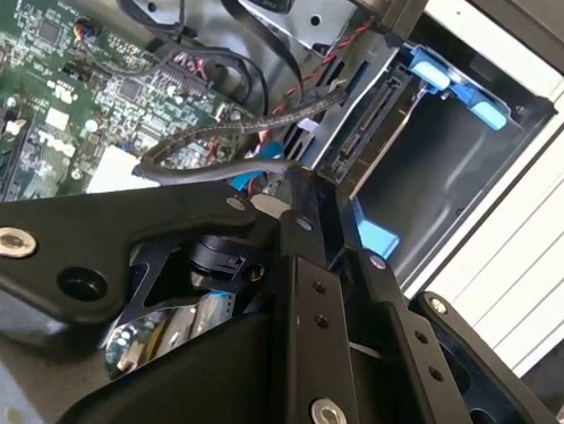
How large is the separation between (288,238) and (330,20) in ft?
0.509

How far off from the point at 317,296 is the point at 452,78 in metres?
0.142

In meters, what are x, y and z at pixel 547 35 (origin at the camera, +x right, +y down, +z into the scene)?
(0.098, -0.065, 0.161)

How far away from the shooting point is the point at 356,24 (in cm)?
22.9

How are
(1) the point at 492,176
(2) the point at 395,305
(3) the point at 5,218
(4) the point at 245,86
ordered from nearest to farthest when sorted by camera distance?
(3) the point at 5,218 < (2) the point at 395,305 < (1) the point at 492,176 < (4) the point at 245,86

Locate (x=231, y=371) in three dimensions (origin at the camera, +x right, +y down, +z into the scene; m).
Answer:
(-0.008, 0.027, 0.075)

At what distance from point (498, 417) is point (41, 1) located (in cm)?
33.8

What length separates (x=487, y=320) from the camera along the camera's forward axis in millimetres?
417

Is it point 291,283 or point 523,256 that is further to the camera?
point 523,256

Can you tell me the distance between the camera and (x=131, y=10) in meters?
0.302

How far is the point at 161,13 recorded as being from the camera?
308 millimetres

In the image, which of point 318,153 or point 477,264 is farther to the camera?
point 477,264

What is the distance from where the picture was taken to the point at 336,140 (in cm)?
20.3

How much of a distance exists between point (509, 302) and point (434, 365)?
0.375 metres

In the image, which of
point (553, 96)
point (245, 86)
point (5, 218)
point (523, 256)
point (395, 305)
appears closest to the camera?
point (5, 218)

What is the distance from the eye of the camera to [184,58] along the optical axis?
0.996ft

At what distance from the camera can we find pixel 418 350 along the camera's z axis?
88 millimetres

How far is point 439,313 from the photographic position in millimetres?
112

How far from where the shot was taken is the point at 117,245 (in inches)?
3.22

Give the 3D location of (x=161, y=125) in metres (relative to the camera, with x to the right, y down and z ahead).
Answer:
(-0.087, -0.062, 0.327)

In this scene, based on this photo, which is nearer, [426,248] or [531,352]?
[426,248]

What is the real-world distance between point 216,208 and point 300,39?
15.3cm

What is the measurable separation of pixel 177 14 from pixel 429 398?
0.300 metres
